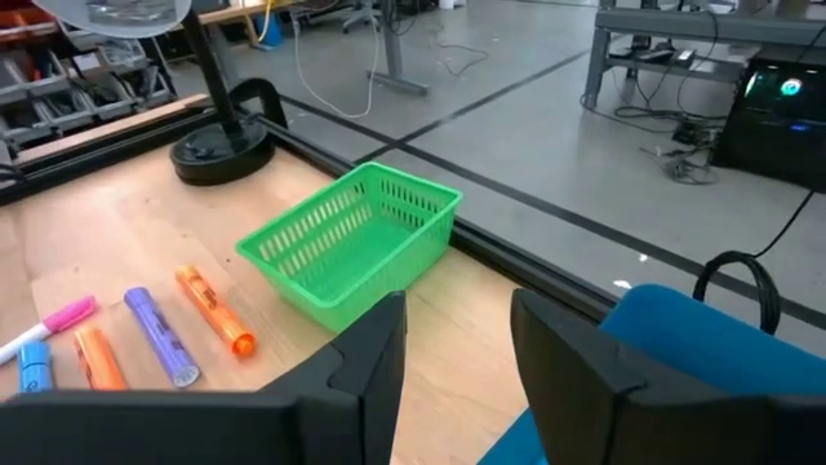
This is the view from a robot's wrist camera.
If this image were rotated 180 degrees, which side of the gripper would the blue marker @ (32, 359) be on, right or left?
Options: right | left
right
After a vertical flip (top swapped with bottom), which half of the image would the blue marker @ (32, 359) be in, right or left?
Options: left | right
left
